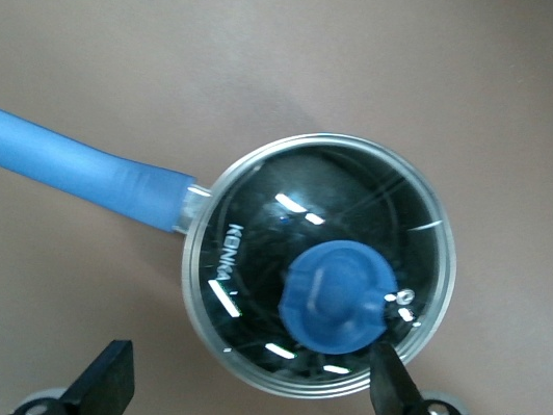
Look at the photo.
sensor-to-surface at 384,211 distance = 27.0 cm
distance camera to the surface at 222,379 = 35.3 cm
the surface at 304,193 compared to the surface at 507,283, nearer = The surface at 304,193
estimated depth of the surface at 514,184 = 34.0 cm
depth reading for the surface at 477,316 = 35.7 cm
depth of the surface at 49,148 = 22.4 cm
